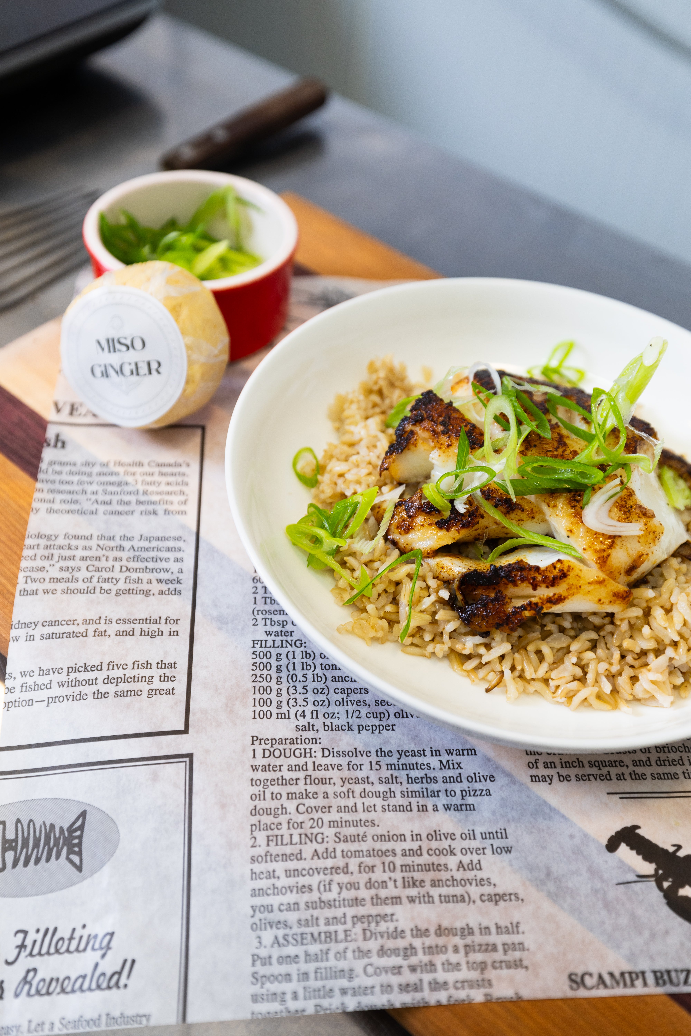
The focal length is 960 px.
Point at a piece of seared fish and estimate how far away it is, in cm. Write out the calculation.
Location: (524, 588)
Edges: (435, 576), (630, 593)
Apparent size = √((630 - 435)² + (593 - 576)²) = 196 px
Physical size ≈ 6.3 cm
Depth = focal length · physical size / apparent size = 960 · 6.3 / 196 = 30.9 cm
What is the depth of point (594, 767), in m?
0.310
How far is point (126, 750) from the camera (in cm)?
30.3
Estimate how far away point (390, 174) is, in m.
0.559
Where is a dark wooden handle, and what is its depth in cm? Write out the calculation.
Location: (246, 128)
Edges: (163, 168), (324, 87)
Apparent size = √((324 - 163)² + (168 - 87)²) = 180 px
Physical size ≈ 9.9 cm
Depth = focal length · physical size / apparent size = 960 · 9.9 / 180 = 52.8 cm
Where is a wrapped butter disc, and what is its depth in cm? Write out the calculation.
Location: (143, 344)
Edges: (66, 377), (220, 313)
Apparent size = √((220 - 66)² + (377 - 313)²) = 167 px
Physical size ≈ 6.3 cm
Depth = focal length · physical size / apparent size = 960 · 6.3 / 167 = 36.2 cm
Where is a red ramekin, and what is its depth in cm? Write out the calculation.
Location: (264, 239)
Edges: (121, 183), (289, 293)
Apparent size = √((289 - 121)² + (293 - 183)²) = 201 px
Physical size ≈ 8.7 cm
Depth = focal length · physical size / apparent size = 960 · 8.7 / 201 = 41.6 cm
